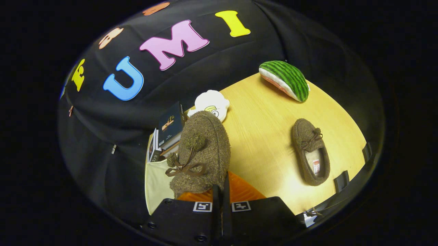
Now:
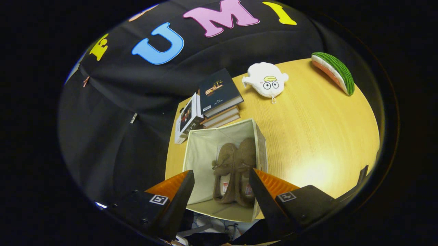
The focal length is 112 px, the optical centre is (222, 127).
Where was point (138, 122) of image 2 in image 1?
[118, 153]
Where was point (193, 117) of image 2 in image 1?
[153, 150]
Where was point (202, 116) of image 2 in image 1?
[159, 149]
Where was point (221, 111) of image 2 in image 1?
[173, 144]
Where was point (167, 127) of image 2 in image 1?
[143, 156]
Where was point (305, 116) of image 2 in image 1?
[247, 138]
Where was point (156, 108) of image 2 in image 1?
[131, 140]
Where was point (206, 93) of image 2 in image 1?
[162, 129]
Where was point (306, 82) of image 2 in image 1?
[252, 101]
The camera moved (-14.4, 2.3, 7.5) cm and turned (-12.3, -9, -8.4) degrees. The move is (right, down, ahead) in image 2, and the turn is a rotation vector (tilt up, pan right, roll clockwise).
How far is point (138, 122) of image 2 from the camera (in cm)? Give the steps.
Match in image 1: (118, 153)
Lens distortion: too large to triangulate
Depth by eye ≈ 76.7 cm
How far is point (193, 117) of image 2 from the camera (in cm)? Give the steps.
Match in image 1: (153, 150)
Lens distortion: too large to triangulate
Depth by eye ≈ 44.9 cm
